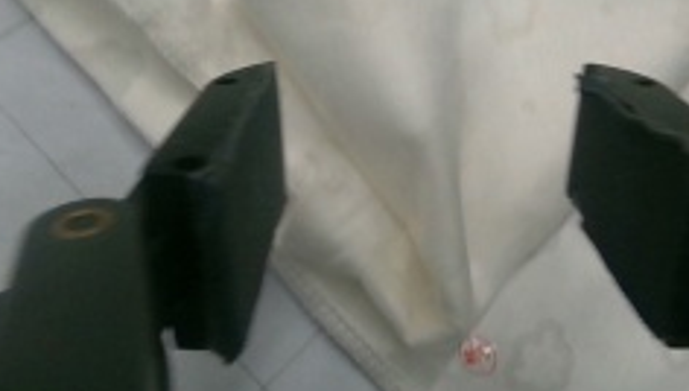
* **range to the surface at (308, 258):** 13 cm
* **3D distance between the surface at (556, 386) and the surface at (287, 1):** 9 cm
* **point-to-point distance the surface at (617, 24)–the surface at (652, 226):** 7 cm
